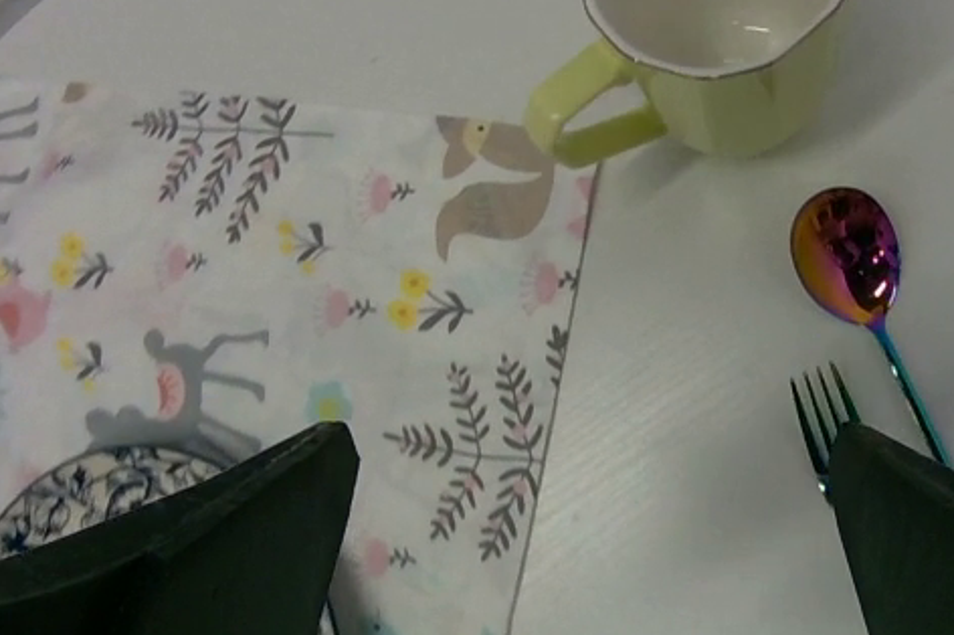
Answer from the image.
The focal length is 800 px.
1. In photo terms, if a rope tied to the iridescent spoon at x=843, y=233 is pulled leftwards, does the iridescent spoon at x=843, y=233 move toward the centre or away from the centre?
toward the centre
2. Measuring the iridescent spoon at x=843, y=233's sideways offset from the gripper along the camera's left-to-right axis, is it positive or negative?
positive
